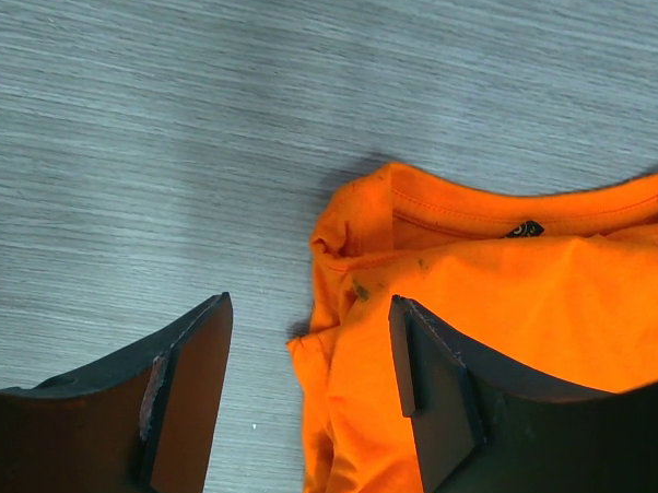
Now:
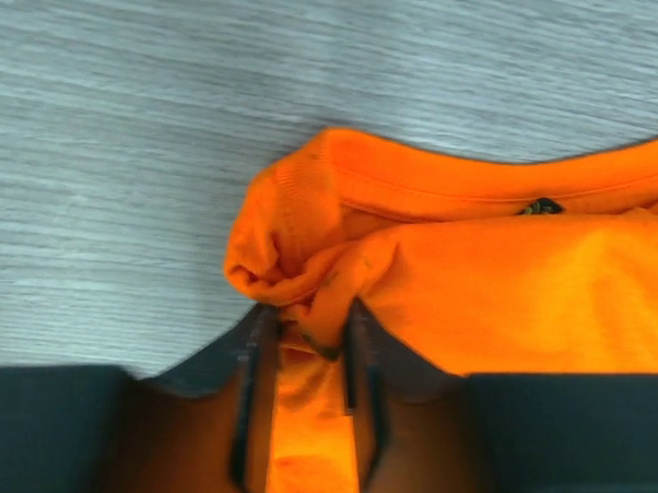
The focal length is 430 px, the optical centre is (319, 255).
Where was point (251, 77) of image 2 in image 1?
[298, 121]
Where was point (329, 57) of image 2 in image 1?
[349, 109]
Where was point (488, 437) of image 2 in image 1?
on the gripper
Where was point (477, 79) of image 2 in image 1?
[448, 124]
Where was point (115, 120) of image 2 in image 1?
[207, 148]
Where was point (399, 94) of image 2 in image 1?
[395, 134]
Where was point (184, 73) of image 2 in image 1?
[254, 118]
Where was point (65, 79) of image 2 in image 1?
[179, 121]
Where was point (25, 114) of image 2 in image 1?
[151, 142]
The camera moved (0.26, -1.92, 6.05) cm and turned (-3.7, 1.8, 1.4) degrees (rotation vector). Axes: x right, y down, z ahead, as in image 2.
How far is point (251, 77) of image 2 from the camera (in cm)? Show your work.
Match in image 1: (298, 121)
Lens distortion: small
Without the rotation = (298, 121) rotated by (3.7, -1.8, -1.4) degrees = (280, 90)
Shift in x = 280 - 251 = 29 px
Pixels from centre = 280 - 319 = -39 px
Depth = (focal length * move right - pixels from centre * move ahead) / shift = (430 * 0.26 - (-39) * 6.05) / 29 = (111.8 - (-235.95)) / 29 = 347.75 / 29 = 12.0 cm
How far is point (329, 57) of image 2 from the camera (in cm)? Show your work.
Match in image 1: (349, 109)
Lens distortion: small
Without the rotation = (349, 109) rotated by (3.7, -1.8, -1.4) degrees = (332, 77)
Shift in y = 77 - 57 = 20 px
Pixels from centre = 77 - 255 = -178 px
Depth = (focal length * move down - pixels from centre * move ahead) / shift = (430 * (-1.92) - (-178) * 6.05) / 20 = (-825.6 - (-1076.9)) / 20 = 251.3 / 20 = 12.6 cm
